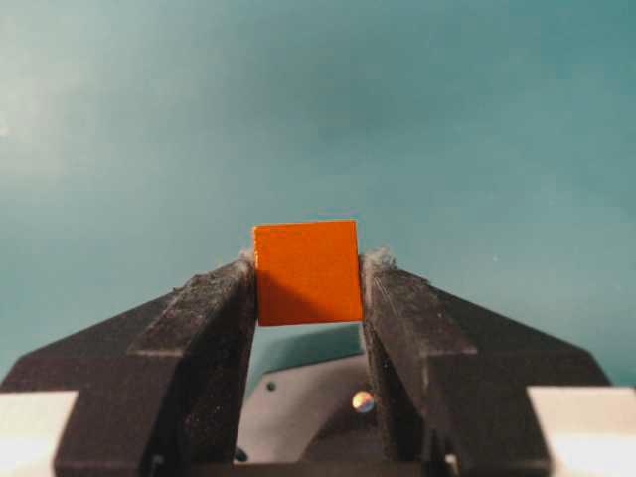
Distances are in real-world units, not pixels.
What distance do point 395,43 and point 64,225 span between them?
0.695 ft

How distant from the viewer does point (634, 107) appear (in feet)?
1.133

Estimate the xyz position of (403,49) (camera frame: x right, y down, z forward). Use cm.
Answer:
(5.0, -11.0, 35.7)

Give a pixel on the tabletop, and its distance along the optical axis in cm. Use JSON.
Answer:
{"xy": [318, 99], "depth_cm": 35.9}

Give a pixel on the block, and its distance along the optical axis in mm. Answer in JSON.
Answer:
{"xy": [305, 271], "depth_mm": 157}

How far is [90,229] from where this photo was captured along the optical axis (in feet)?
1.195

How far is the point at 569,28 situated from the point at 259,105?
0.174 m

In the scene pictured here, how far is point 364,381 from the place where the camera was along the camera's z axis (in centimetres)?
33.3

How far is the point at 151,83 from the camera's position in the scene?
0.366 m

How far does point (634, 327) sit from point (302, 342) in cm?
17.5

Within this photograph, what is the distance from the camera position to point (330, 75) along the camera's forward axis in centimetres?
35.9

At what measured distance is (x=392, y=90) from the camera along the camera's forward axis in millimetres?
356

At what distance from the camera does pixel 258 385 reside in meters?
0.344

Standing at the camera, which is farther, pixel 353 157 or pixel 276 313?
pixel 353 157

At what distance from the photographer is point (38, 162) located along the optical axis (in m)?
0.369

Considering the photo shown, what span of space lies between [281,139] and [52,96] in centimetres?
13.5

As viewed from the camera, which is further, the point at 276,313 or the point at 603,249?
the point at 603,249

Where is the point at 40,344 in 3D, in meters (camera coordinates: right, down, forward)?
(-0.154, 0.055, 0.364)
